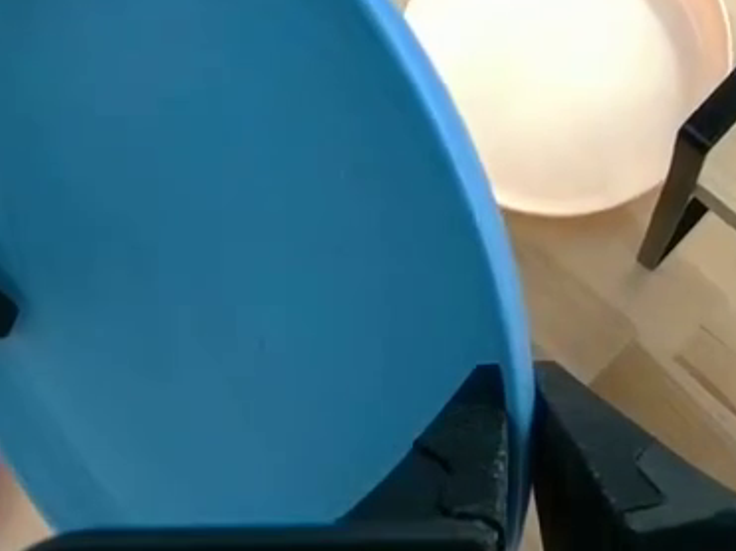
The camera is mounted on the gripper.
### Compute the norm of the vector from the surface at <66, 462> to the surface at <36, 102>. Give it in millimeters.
109 millimeters

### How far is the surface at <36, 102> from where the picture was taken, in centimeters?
17.0 centimeters

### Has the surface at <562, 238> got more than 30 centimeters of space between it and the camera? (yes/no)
Yes

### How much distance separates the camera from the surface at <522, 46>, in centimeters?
37.6 centimeters

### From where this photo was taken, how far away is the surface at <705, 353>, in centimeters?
32.5 centimeters

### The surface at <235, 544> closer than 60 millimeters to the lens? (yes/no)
Yes

